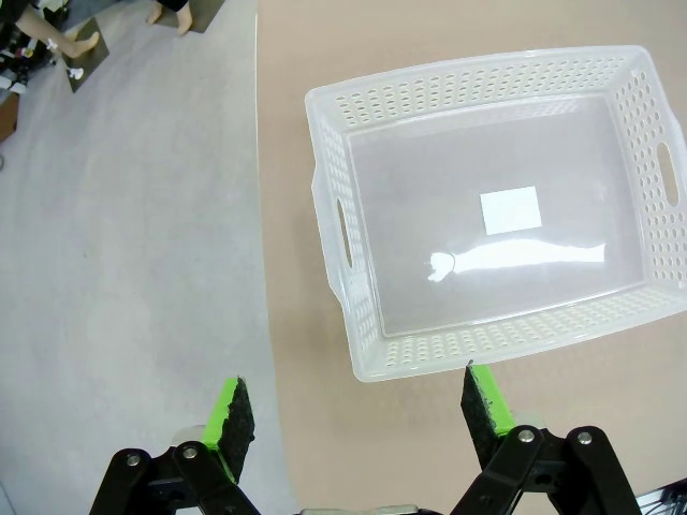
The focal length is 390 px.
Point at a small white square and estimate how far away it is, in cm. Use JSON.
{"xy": [510, 210], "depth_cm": 31.0}
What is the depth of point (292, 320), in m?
0.351
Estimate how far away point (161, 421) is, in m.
1.384
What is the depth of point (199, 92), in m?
1.301
